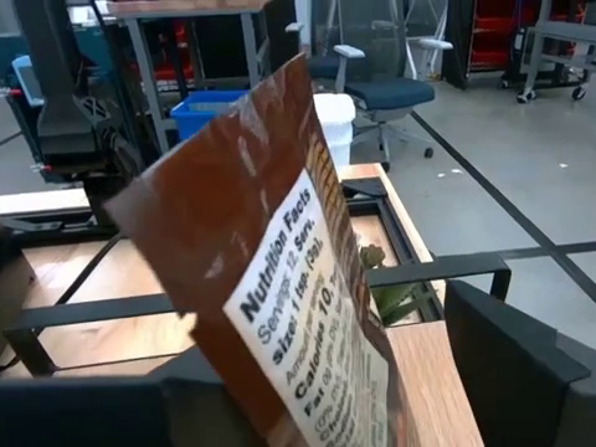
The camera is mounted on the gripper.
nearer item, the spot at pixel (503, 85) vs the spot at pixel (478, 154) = The spot at pixel (478, 154).
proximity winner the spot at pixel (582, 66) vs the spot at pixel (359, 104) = The spot at pixel (359, 104).
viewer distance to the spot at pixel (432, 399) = 0.15 m.
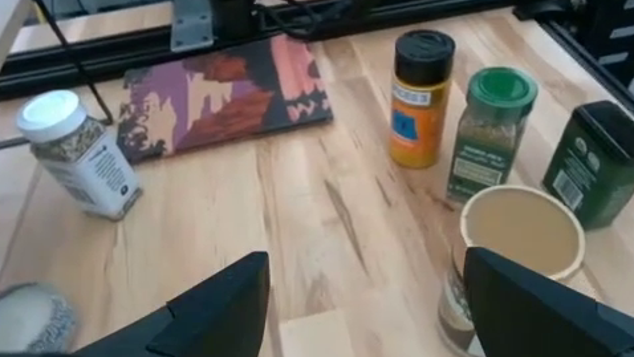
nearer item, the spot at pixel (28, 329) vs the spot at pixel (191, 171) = The spot at pixel (28, 329).
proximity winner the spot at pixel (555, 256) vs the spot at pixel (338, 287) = The spot at pixel (555, 256).
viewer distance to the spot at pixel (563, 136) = 0.32 m.
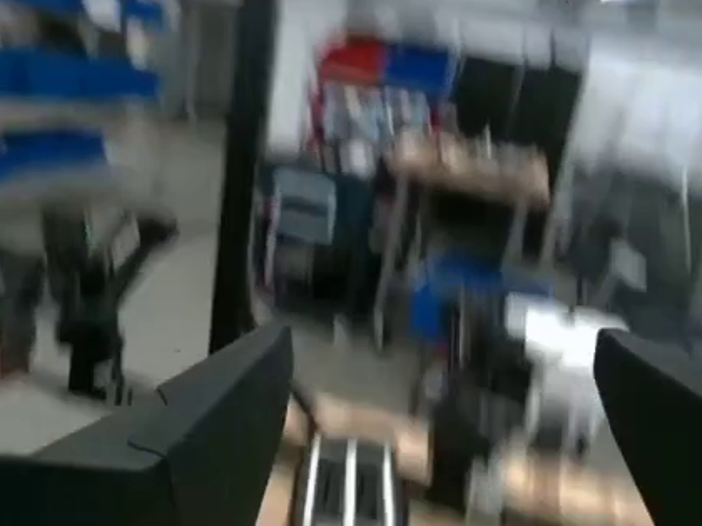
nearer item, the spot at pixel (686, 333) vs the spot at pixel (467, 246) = The spot at pixel (686, 333).
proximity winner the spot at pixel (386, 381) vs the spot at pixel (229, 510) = The spot at pixel (229, 510).
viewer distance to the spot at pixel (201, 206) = 4.65 m.
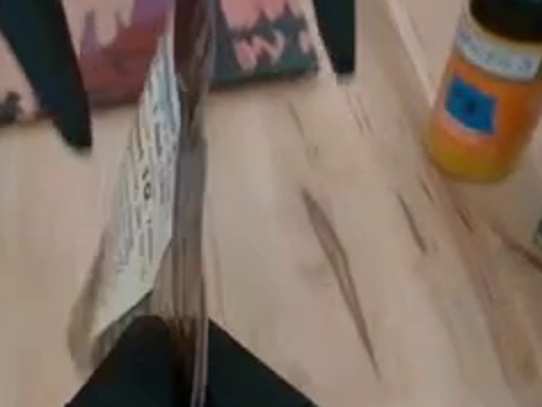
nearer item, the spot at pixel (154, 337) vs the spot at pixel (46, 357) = The spot at pixel (154, 337).
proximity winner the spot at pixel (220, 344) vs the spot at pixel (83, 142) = The spot at pixel (220, 344).
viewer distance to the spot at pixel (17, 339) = 0.33 m.
